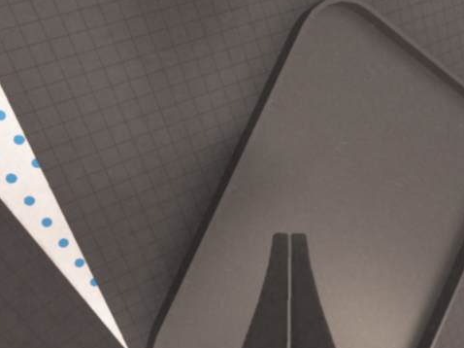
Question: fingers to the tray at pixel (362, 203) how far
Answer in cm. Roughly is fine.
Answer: 21

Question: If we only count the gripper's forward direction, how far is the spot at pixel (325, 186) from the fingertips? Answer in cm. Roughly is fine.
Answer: 17

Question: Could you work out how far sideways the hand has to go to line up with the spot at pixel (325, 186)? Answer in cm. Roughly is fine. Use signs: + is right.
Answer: 3

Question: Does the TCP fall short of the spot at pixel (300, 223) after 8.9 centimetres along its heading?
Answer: yes

